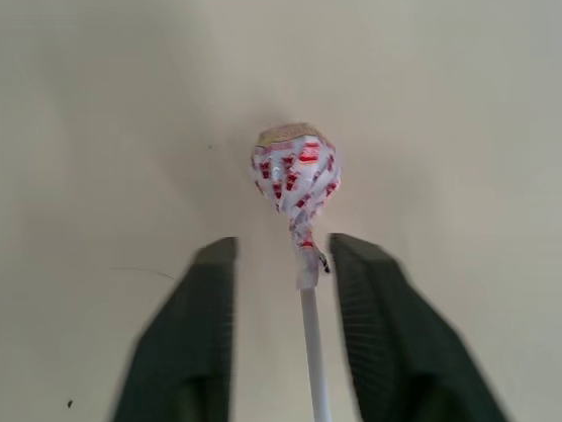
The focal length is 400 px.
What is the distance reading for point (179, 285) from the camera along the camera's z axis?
0.077 m

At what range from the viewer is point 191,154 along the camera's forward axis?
11.7cm

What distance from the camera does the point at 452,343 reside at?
6.6 centimetres

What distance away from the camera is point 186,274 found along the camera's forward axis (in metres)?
0.081

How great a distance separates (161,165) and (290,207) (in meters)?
0.043

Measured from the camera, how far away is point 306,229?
10.3cm

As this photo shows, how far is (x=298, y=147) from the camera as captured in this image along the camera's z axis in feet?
0.324

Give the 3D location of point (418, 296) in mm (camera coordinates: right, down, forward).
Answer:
(25, 15, 72)

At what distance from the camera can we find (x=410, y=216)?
120mm

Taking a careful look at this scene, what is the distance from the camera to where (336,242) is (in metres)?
0.090

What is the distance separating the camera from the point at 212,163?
0.381 feet

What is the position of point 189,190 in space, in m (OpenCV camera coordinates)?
(-0.027, -0.006, 0.114)

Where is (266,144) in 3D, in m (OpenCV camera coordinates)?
(-0.004, -0.017, 0.101)
